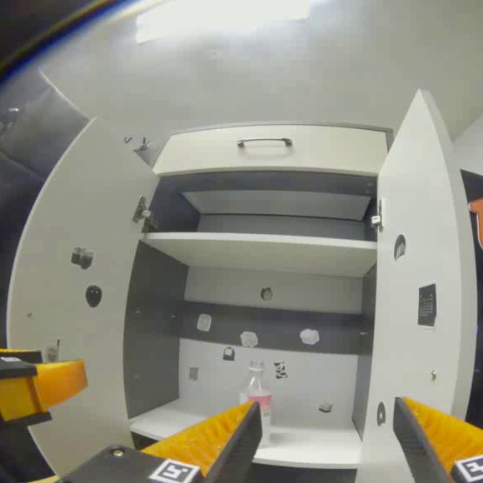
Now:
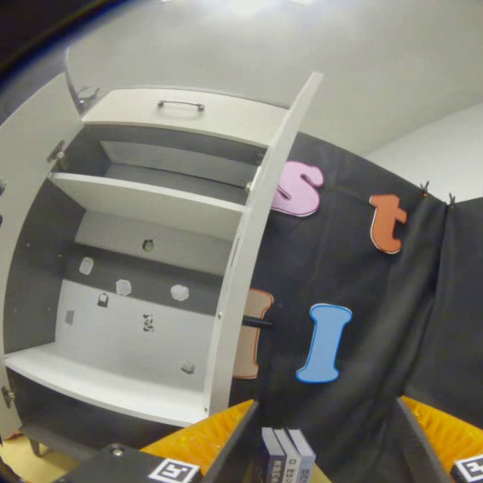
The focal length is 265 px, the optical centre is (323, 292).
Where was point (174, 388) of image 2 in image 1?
[316, 430]
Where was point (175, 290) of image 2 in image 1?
[304, 334]
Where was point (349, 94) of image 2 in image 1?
[395, 102]
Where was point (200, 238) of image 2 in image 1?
[321, 279]
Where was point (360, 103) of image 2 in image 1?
hidden
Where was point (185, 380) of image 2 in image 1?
[325, 420]
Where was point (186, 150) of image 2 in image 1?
[283, 191]
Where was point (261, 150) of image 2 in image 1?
[370, 179]
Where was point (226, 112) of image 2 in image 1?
[317, 144]
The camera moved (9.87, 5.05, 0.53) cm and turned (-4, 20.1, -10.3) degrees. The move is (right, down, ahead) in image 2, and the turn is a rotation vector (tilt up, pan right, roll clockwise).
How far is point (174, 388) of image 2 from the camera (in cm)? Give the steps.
In image 1: (316, 430)
Lens distortion: too large to triangulate
Depth by eye ≈ 57.8 cm
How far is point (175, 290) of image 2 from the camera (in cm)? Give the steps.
In image 1: (304, 334)
Lens distortion: too large to triangulate
Depth by eye ≈ 62.3 cm
